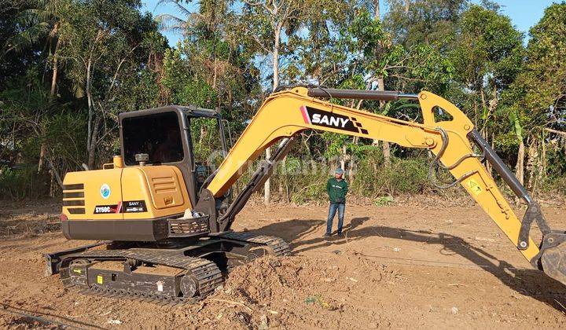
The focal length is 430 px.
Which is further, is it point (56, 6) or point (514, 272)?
point (56, 6)

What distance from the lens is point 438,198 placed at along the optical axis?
14859 mm

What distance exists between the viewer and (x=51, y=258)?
6.61m

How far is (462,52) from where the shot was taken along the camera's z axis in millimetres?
15938

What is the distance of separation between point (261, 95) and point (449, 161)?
44.6 feet

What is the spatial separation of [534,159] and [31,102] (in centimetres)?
1945

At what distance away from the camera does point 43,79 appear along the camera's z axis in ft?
63.2

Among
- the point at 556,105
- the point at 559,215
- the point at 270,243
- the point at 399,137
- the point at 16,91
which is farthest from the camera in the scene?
the point at 16,91

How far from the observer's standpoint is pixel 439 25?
22891 millimetres

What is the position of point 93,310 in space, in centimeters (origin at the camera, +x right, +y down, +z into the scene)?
(-232, 178, 525)

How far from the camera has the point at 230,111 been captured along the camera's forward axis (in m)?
17.5

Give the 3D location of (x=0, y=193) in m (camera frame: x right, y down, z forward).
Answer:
(-11.37, 1.15, 17.25)

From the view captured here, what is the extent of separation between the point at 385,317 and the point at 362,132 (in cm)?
214

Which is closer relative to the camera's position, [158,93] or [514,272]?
[514,272]

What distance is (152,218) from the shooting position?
18.1 feet

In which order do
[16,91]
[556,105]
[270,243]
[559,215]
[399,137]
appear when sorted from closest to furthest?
[399,137] → [270,243] → [559,215] → [556,105] → [16,91]

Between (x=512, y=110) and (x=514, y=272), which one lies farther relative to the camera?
(x=512, y=110)

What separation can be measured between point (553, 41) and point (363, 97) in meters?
12.0

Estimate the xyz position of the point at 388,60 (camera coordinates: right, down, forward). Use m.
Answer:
(3.45, -3.40, 14.01)

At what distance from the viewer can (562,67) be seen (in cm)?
1318

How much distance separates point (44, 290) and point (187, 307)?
253 centimetres

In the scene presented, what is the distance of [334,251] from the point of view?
8141 millimetres

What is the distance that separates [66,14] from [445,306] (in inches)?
671
